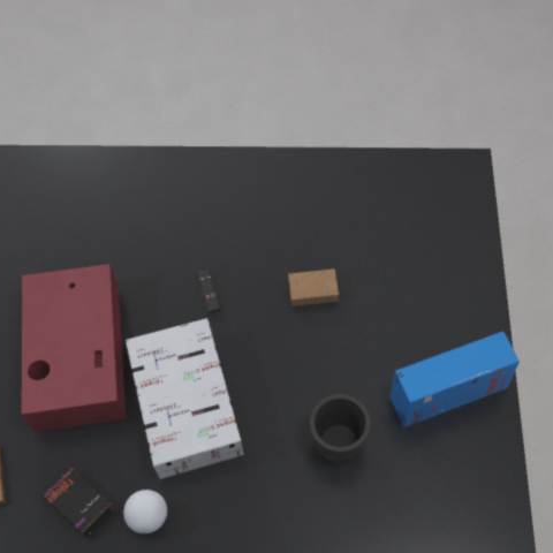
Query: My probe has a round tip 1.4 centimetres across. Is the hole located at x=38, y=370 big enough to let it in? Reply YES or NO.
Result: YES
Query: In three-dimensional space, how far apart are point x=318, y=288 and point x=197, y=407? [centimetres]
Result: ~18.9 centimetres
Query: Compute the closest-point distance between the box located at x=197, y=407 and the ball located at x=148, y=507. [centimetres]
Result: ~1.8 centimetres
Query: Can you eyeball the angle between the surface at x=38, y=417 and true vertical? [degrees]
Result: ~1 deg
